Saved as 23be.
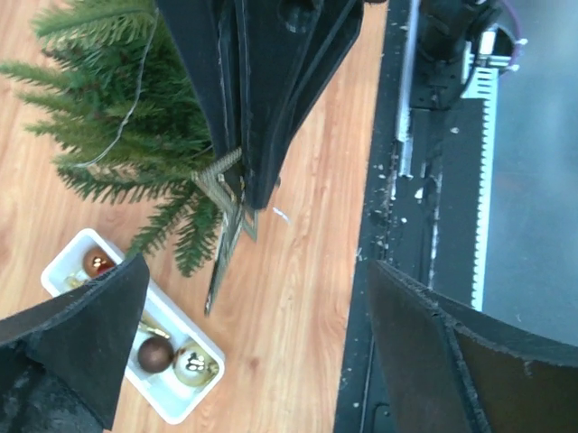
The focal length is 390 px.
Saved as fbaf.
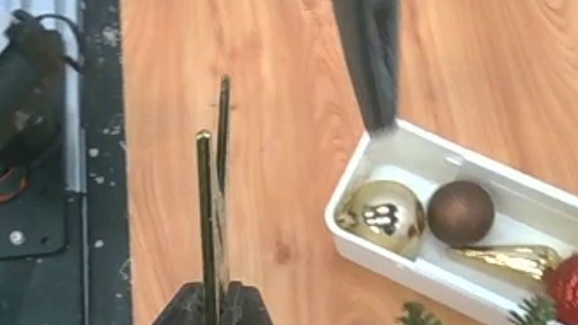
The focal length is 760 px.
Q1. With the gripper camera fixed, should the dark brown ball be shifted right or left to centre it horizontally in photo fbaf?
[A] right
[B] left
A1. B

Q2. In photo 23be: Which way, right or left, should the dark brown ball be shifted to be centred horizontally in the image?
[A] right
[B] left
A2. A

